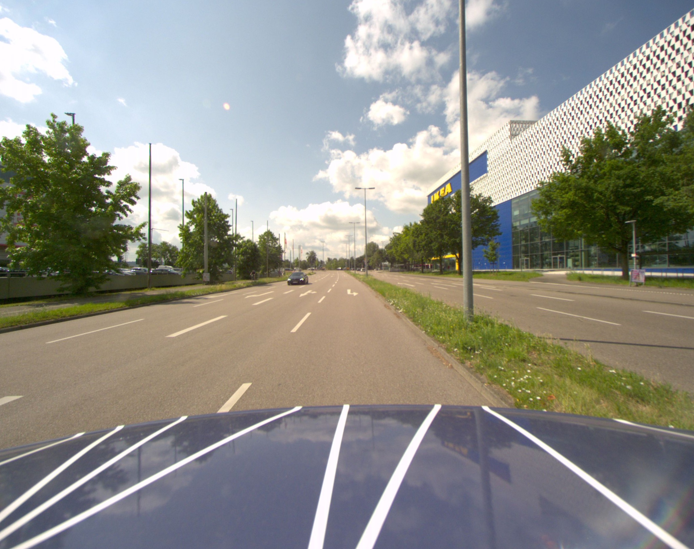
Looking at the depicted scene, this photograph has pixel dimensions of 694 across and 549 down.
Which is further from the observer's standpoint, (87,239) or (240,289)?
(240,289)

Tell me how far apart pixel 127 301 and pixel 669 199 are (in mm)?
34018

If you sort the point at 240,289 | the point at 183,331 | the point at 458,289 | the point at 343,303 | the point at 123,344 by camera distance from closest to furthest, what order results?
the point at 123,344 < the point at 183,331 < the point at 343,303 < the point at 458,289 < the point at 240,289

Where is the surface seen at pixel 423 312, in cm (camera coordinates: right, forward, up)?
(225, 802, -111)

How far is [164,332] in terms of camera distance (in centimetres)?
779

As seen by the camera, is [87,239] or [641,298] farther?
[87,239]

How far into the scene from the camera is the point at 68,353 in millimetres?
5965

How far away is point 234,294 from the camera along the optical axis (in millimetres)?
19572

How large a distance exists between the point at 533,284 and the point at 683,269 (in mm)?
21114

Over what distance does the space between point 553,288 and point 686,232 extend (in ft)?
44.3

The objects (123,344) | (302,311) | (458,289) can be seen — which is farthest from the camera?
(458,289)

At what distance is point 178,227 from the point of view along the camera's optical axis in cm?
2837

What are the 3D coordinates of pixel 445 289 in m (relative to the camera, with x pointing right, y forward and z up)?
(6.92, 19.16, -1.09)

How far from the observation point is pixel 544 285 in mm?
22771

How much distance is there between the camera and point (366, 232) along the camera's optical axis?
117 feet

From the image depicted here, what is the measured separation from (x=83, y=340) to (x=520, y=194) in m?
66.1

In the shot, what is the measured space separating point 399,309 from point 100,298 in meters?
18.1

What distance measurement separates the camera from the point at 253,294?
64.1ft

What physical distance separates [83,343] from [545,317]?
12976 mm

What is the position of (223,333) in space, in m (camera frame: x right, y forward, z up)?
(-3.35, 7.38, -1.60)

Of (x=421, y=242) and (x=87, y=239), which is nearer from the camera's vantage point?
(x=87, y=239)

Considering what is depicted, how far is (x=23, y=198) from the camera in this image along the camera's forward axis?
46.8ft

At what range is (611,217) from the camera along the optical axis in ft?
78.9
